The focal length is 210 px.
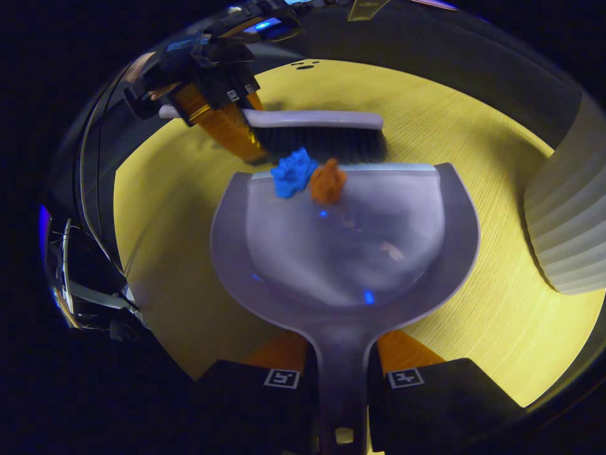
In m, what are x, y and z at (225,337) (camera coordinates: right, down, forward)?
(-0.078, 0.113, 0.153)

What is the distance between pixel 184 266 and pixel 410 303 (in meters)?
0.22

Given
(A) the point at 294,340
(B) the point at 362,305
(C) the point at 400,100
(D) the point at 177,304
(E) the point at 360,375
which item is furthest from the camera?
(C) the point at 400,100

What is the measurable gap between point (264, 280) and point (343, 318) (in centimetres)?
6.9

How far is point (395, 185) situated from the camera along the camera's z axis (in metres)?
0.15

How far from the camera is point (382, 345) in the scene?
85 mm

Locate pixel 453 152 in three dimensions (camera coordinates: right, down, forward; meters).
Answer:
(0.170, -0.104, 0.172)

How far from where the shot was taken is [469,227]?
0.10 metres

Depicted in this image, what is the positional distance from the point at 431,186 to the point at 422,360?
15.2 centimetres

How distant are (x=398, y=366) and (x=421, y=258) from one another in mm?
93

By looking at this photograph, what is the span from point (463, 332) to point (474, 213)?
0.11m

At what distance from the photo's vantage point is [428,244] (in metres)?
0.13

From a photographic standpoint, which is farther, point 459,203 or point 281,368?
point 459,203

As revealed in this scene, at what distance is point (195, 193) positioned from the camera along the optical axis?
0.773ft

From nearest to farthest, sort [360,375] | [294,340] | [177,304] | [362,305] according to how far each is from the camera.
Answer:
[360,375] → [294,340] → [362,305] → [177,304]

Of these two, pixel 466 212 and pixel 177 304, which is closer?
pixel 466 212

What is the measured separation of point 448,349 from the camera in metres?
0.10

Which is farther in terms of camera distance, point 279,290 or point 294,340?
point 279,290

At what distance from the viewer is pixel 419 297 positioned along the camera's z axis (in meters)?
0.11

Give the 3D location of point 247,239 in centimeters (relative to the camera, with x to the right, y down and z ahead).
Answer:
(-4.9, 1.2, 17.1)

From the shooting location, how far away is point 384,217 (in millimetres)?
149

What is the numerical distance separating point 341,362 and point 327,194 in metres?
0.14

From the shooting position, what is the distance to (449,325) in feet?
0.35
